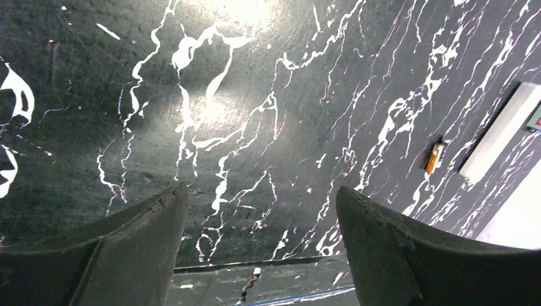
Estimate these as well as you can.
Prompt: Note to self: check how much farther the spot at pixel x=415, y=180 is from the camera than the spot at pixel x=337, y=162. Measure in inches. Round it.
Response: 4 inches.

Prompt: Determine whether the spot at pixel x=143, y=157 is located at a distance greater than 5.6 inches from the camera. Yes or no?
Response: Yes.

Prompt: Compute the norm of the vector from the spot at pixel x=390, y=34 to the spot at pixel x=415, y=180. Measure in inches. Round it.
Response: 9 inches.

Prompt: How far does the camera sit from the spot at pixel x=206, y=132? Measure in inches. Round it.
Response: 8 inches.

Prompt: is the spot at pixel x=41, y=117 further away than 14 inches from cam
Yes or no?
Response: No.

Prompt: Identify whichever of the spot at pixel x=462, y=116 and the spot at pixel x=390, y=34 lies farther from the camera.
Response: The spot at pixel x=462, y=116.

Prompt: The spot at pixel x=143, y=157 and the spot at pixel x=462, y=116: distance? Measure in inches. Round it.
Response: 15 inches.

